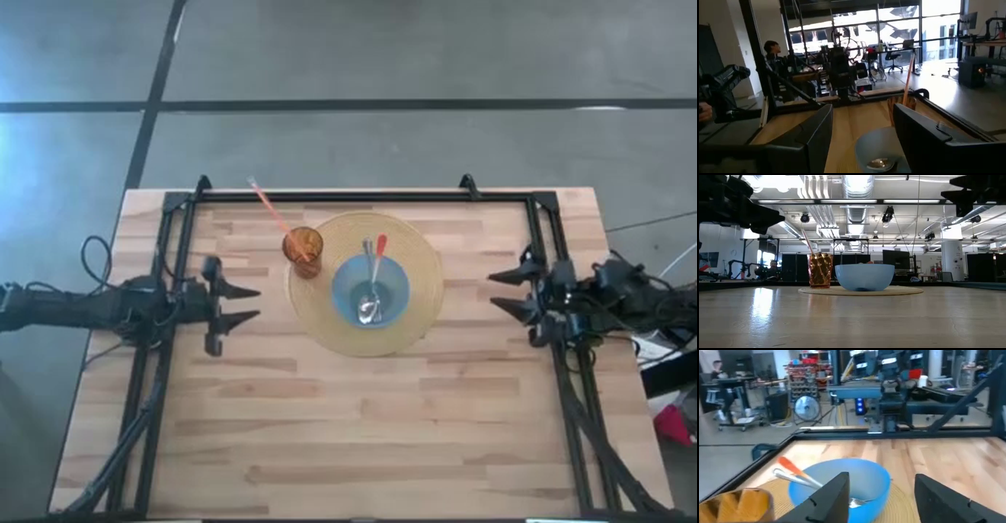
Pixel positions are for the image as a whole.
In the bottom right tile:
* **the surface at column 749, row 378 range from camera:** 371 cm.
* **the surface at column 914, row 520 or the surface at column 707, row 372 farther away:** The surface at column 707, row 372.
* **the surface at column 919, row 500 distance from viewpoint:** 9 cm.
* **the surface at column 809, row 502 depth:** 7 cm.
